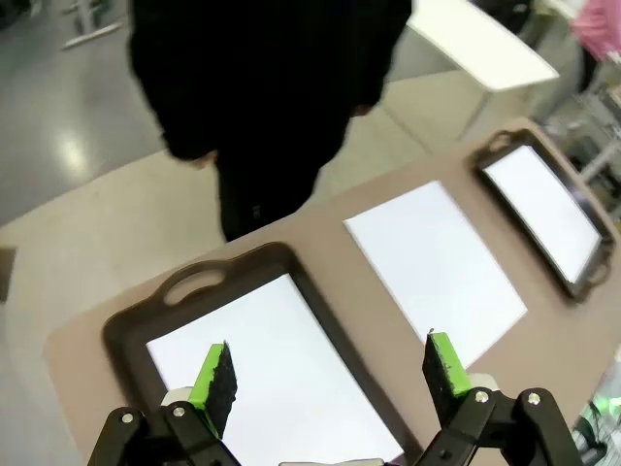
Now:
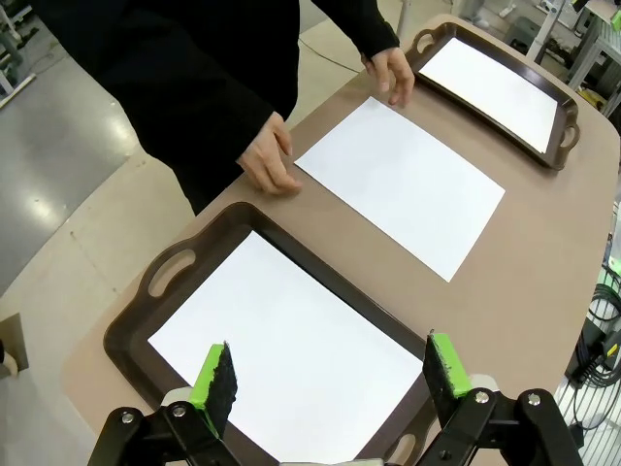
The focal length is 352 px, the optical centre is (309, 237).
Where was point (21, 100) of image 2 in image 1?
[95, 46]
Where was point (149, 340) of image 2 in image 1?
[148, 344]
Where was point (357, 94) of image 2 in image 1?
[422, 174]
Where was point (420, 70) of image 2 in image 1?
[486, 168]
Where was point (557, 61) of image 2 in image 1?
[604, 187]
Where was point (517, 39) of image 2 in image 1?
[576, 156]
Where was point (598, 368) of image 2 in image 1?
out of view
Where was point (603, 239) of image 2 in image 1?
[598, 378]
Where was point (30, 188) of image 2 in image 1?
[71, 135]
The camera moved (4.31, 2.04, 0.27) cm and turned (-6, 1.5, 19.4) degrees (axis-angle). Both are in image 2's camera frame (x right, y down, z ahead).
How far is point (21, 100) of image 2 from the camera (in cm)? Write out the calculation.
Match in image 1: (95, 46)
Lens distortion: too large to triangulate
Depth by eye ~ 184.2 cm
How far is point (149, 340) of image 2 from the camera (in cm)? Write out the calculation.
Match in image 1: (148, 344)
Lens distortion: too large to triangulate
Depth by eye ~ 42.5 cm
